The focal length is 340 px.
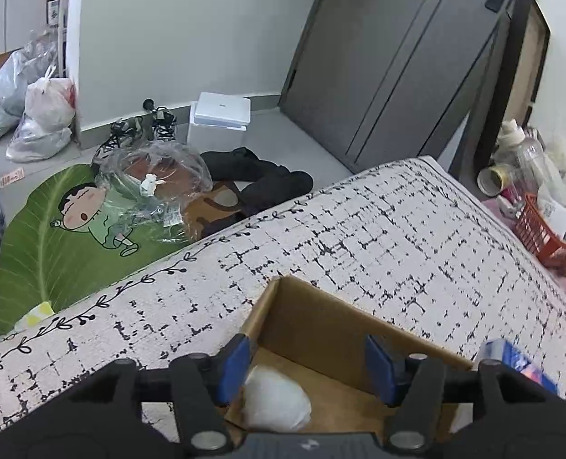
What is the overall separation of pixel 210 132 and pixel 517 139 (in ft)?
2.98

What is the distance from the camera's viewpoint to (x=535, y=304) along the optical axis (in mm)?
383

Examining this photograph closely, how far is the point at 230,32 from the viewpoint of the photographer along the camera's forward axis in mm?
1107

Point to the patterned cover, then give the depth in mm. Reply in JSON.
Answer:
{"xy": [404, 247], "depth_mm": 387}

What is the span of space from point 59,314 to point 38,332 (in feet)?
0.09

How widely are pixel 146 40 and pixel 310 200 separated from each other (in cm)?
93.3

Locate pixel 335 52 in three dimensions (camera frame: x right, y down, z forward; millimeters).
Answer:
(197, -726, 1236)

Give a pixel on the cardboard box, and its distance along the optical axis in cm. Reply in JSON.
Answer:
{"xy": [313, 321], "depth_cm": 22.3}

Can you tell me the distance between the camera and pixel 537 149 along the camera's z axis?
551mm

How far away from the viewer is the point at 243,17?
1084 millimetres

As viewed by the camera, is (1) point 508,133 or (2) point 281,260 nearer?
(2) point 281,260

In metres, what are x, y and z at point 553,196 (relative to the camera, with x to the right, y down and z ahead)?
(0.584, -0.088, 0.564)

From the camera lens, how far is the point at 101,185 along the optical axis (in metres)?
0.91

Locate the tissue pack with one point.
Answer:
(518, 363)

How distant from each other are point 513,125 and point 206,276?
0.66 m

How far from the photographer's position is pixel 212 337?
25.9cm

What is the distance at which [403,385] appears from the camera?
3.39 inches

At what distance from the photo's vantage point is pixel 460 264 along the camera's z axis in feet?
1.29

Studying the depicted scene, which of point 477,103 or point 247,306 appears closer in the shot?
point 247,306

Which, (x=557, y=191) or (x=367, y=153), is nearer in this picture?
(x=557, y=191)
